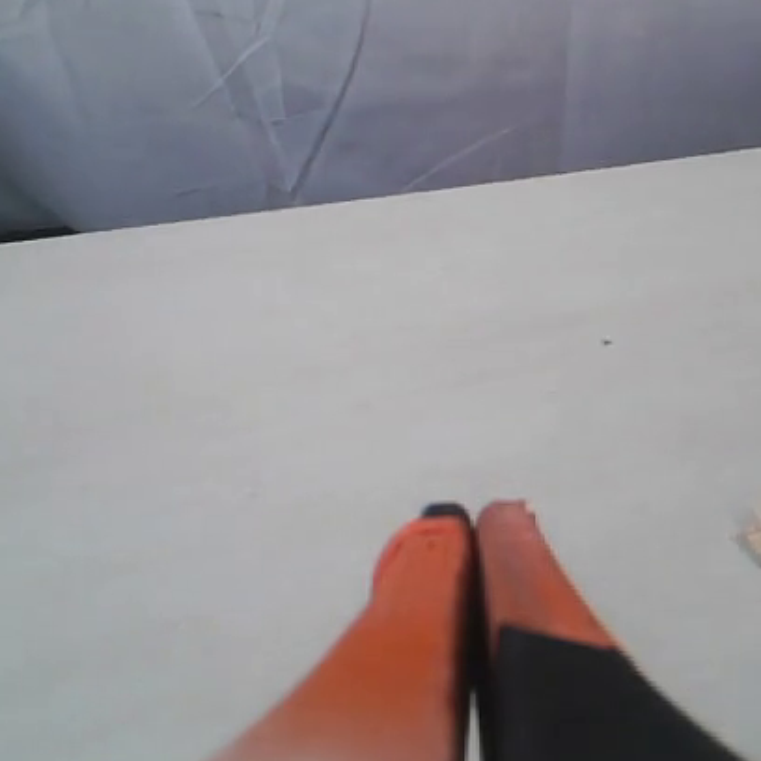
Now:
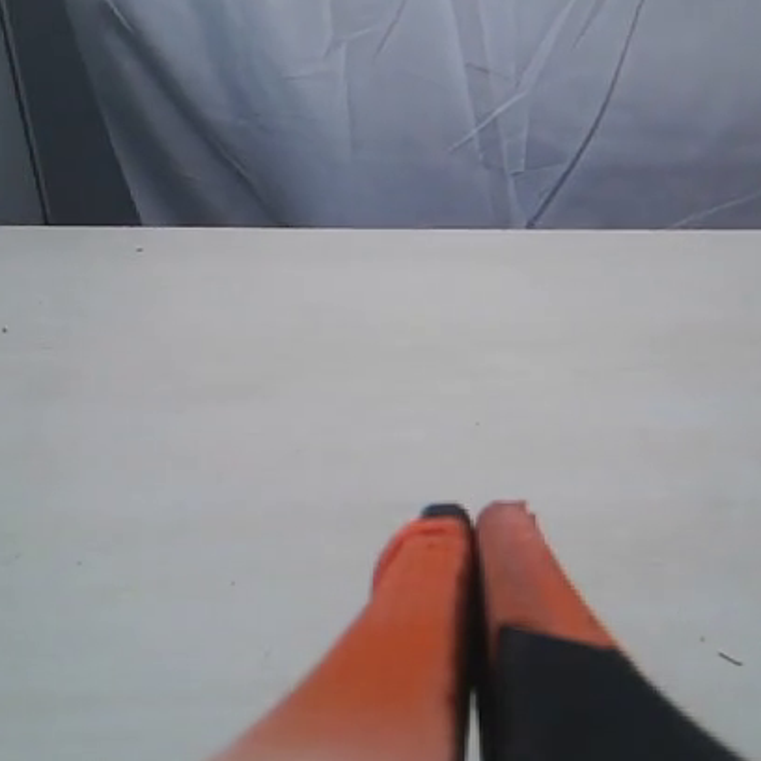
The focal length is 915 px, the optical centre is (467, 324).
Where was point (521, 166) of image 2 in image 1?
[279, 116]
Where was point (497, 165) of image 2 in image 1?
[252, 116]
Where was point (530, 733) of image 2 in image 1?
on the gripper
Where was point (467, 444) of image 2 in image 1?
[239, 529]
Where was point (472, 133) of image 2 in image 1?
[218, 85]
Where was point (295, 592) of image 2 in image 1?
out of view
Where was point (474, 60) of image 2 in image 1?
[203, 6]
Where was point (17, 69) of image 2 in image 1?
out of view
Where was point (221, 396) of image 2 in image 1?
out of view
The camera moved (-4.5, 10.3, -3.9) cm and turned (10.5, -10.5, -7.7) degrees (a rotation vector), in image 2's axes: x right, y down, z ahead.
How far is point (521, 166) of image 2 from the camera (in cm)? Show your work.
Match in image 1: (279, 116)
Lens distortion: small
With the camera's turn undone = (279, 116) rotated by (-10.5, 10.5, 7.7) degrees = (469, 278)
Disparity in y = 278 − 166 = 112 px
Pixels from centre = 278 − 324 = -46 px
Depth = (focal length × move down − pixels from centre × move ahead) ÷ disparity = (915 × 10.3 − (-46) × (-3.9)) ÷ 112 = (9424.5 − 179.4) ÷ 112 = 9245.1 ÷ 112 = 82.5 cm
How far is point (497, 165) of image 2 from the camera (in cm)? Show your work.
Match in image 1: (252, 116)
Lens distortion: small
With the camera's turn undone = (252, 116) rotated by (-10.5, 10.5, 7.7) degrees = (444, 275)
Disparity in y = 275 − 165 = 110 px
Pixels from centre = 275 − 324 = -49 px
Depth = (focal length × move down − pixels from centre × move ahead) ÷ disparity = (915 × 10.3 − (-49) × (-3.9)) ÷ 110 = (9424.5 − 191.1) ÷ 110 = 9233.4 ÷ 110 = 83.9 cm
